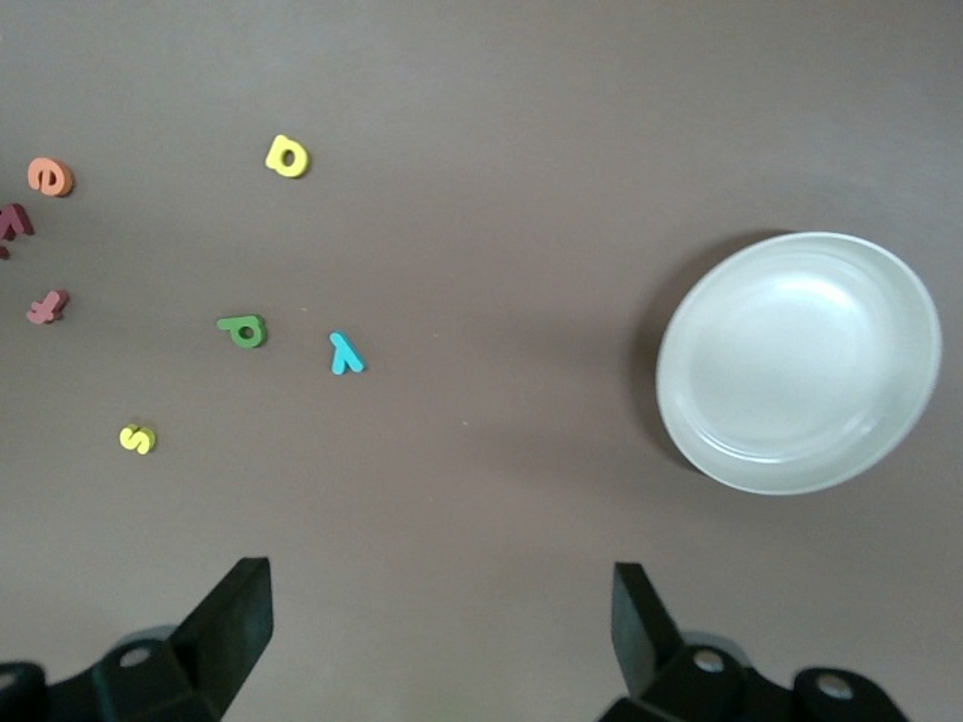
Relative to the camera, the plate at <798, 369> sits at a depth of 434 millimetres.
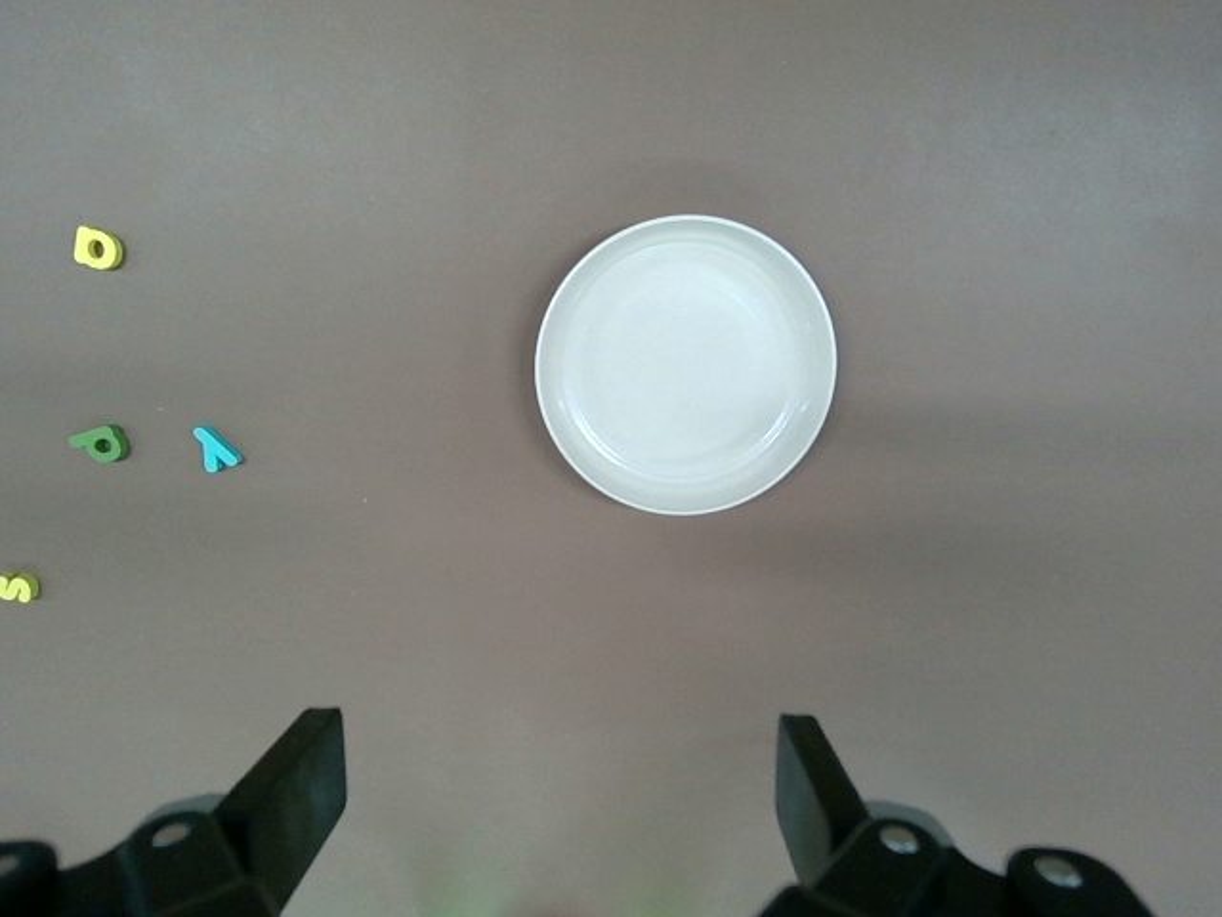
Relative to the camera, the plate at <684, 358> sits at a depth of 501 millimetres.
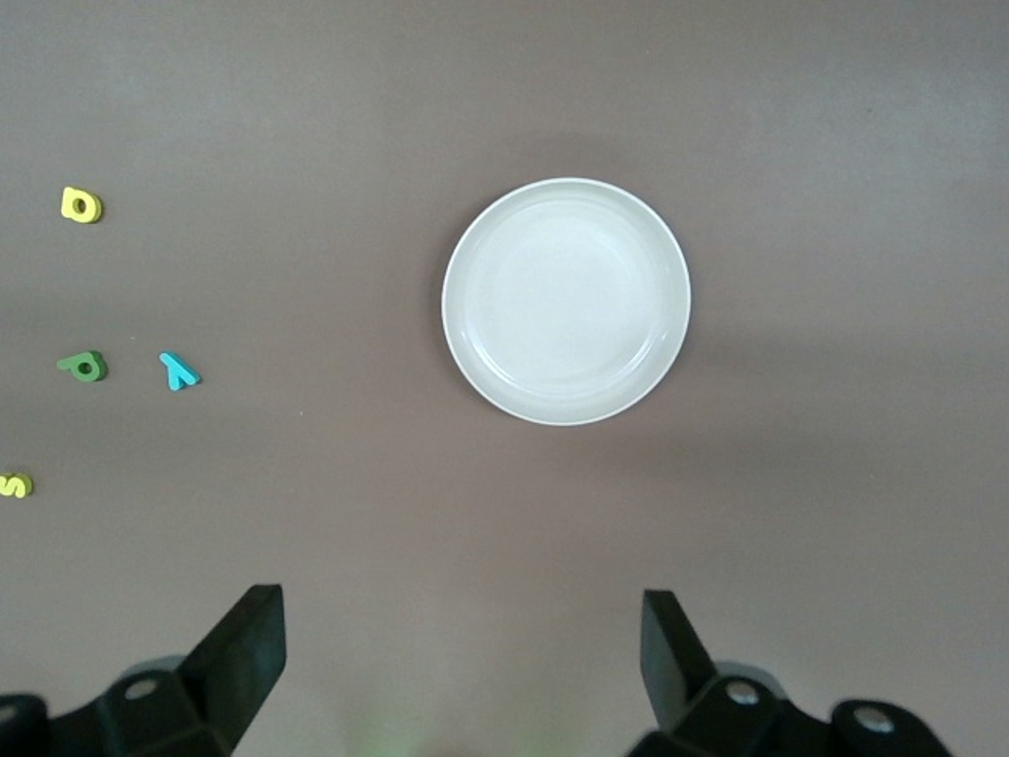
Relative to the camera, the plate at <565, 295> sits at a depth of 501 millimetres.
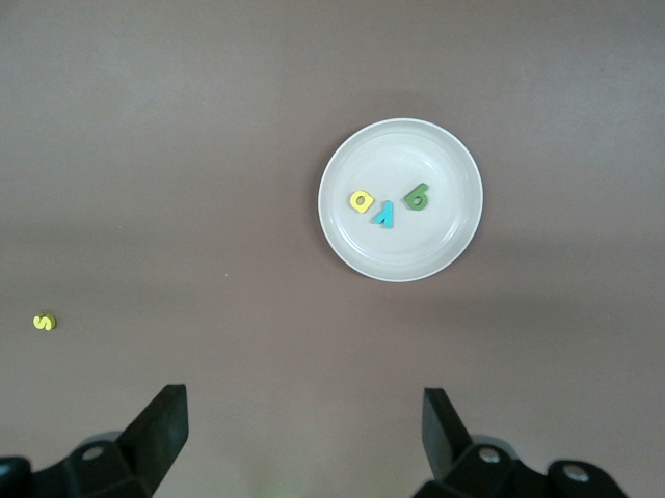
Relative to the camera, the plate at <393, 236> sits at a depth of 513 millimetres.
